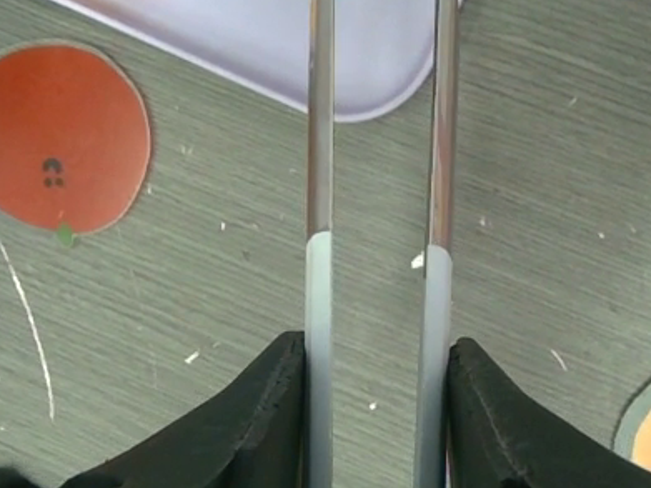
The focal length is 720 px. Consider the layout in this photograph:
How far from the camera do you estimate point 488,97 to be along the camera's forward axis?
0.880 feet

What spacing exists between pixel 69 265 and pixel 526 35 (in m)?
0.209

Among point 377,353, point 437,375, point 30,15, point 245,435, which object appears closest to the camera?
point 245,435

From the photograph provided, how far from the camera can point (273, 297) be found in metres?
0.296

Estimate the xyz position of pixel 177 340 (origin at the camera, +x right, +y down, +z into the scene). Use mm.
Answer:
(-61, 41, 308)

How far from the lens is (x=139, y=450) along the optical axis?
0.089 meters

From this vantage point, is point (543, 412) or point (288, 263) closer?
point (543, 412)

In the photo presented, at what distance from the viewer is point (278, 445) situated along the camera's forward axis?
0.359ft

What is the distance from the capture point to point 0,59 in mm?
312

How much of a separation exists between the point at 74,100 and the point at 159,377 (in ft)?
0.393

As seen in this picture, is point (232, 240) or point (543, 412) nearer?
point (543, 412)

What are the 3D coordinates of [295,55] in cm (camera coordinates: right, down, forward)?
(-1.1, -7.2, 28.2)

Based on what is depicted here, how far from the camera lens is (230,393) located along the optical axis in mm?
109

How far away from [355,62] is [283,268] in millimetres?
86

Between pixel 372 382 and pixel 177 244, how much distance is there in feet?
0.322

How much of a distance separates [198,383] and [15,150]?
0.124 m

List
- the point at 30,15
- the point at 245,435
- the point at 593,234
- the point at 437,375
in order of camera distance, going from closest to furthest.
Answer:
the point at 245,435
the point at 437,375
the point at 593,234
the point at 30,15

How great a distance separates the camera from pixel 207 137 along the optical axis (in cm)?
29.6

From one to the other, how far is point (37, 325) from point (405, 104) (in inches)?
7.28

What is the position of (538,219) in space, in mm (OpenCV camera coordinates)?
(81, -9, 268)

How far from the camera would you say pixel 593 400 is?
270 millimetres

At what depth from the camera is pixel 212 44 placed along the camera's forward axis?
0.948 feet
